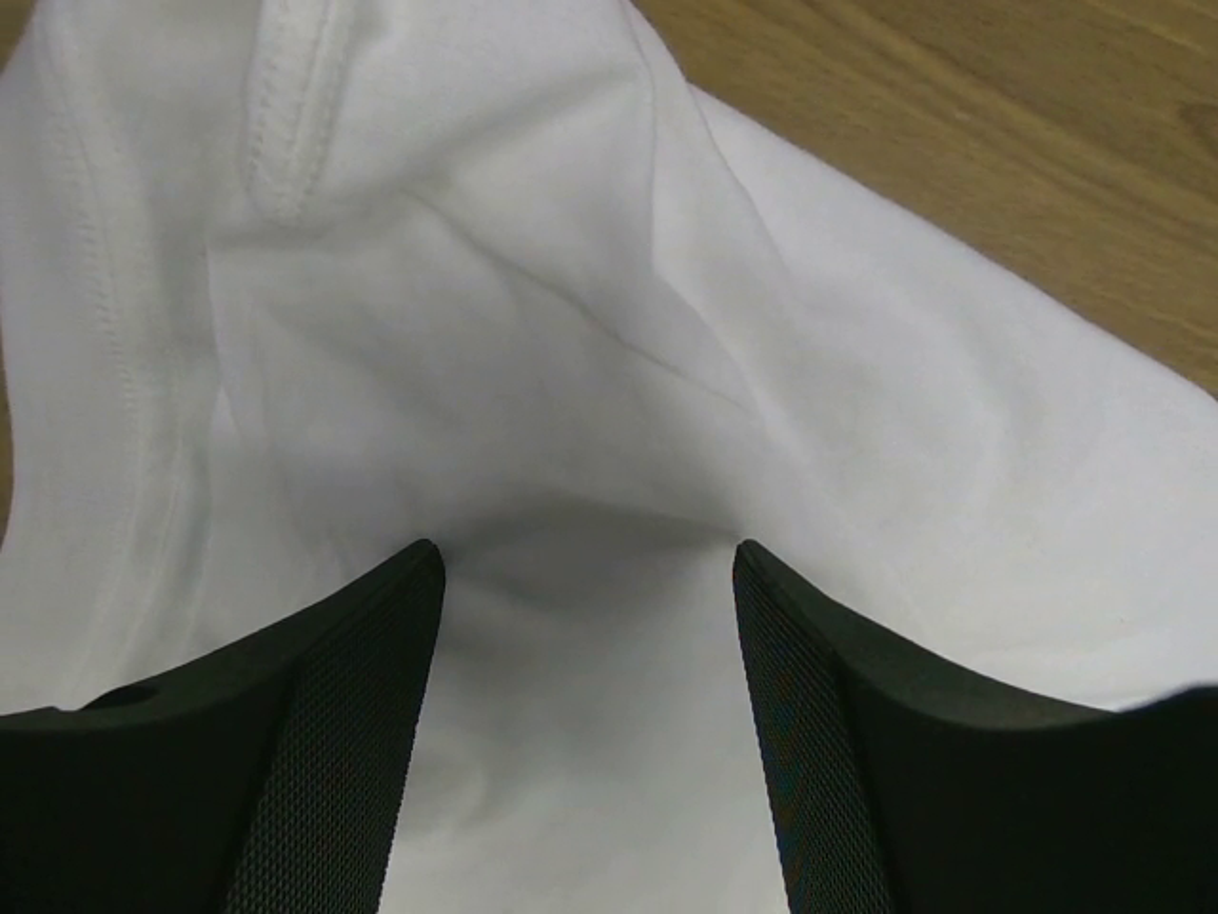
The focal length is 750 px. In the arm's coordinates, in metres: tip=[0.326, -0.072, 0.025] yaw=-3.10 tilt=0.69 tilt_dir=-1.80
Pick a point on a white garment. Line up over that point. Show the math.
White garment: at (370, 275)
Going straight down, the gripper lands at: (574, 544)
Error right in the image ≈ -0.038 m
Error up in the image ≈ 0.056 m
Image right, in the arm's axes = (cos(yaw), sin(yaw)) = (cos(-3.10), sin(-3.10)) = (-0.999, -0.042)
Image up, in the arm's axes = (-sin(yaw), cos(yaw)) = (0.042, -0.999)
Move = error right × image right + error up × image up = -0.038 × (-0.999, -0.042) + 0.056 × (0.042, -0.999) = (0.040, -0.054) m
New position = tip + move = (0.326, -0.072) + (0.040, -0.054) = (0.366, -0.126) m
Length of the move = √(0.040² + (-0.054)²) = 0.067 m
Already lined up (within 0.02 m)? 0.067 ≥ 0.02, so no
